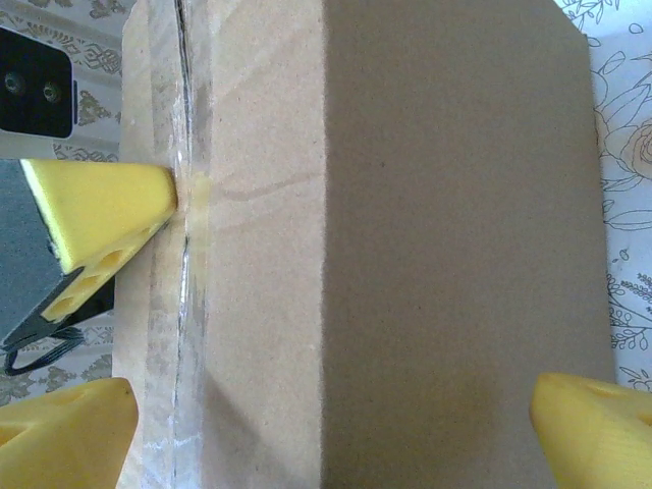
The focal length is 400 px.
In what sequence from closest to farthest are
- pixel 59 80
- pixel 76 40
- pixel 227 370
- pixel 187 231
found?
pixel 227 370
pixel 187 231
pixel 59 80
pixel 76 40

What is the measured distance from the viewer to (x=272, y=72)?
81 mm

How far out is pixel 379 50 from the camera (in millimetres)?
79

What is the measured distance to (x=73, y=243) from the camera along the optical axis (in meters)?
0.112

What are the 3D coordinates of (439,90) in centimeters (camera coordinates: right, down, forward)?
(2.6, -3.6, 9.2)

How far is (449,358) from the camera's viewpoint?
0.088 m

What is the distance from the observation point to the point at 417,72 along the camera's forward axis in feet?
0.283

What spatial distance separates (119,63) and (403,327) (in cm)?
63.2

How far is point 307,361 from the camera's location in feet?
0.225

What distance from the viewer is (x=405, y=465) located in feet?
0.252

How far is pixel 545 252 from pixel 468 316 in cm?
5.2

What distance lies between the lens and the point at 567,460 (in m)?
0.081

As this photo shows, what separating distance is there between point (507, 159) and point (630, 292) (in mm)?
104

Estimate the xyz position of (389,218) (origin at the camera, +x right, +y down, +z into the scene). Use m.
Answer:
(0.012, -0.005, 0.078)

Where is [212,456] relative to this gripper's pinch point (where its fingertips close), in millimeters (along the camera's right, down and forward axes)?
(-29, 15, 1)

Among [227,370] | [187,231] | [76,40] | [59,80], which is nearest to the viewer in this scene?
[227,370]

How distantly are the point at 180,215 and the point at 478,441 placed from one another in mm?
100

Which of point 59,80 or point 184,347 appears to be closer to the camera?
point 184,347

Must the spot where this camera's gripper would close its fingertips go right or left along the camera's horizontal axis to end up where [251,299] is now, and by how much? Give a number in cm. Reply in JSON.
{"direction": "left", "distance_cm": 1.8}

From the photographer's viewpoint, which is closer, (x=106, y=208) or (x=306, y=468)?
(x=306, y=468)

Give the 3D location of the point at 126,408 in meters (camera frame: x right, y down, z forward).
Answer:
(-0.047, 0.038, 0.091)

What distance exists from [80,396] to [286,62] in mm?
79

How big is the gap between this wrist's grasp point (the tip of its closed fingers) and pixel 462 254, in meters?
0.045

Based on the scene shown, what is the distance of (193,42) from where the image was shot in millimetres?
114

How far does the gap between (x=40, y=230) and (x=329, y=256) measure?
0.092 metres

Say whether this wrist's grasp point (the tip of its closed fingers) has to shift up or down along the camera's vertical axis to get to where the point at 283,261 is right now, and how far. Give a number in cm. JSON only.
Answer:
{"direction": "up", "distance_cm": 3.2}

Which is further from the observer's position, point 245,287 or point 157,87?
point 157,87
